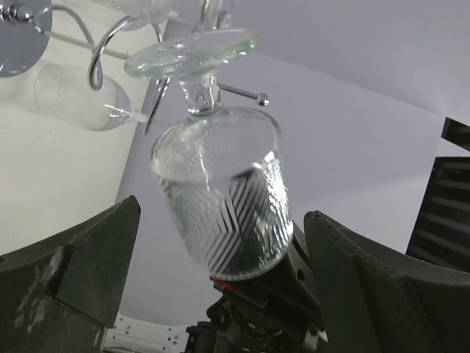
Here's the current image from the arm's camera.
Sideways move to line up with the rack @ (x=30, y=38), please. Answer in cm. Left 23.7 centimetres
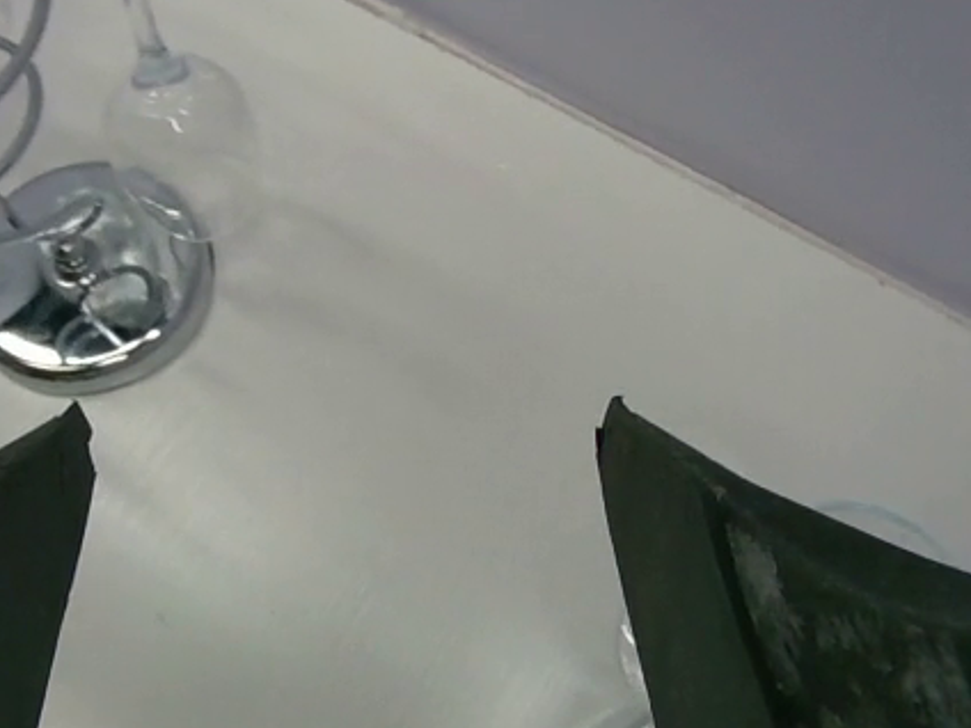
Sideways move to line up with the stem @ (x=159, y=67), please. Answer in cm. Left 9.2 centimetres
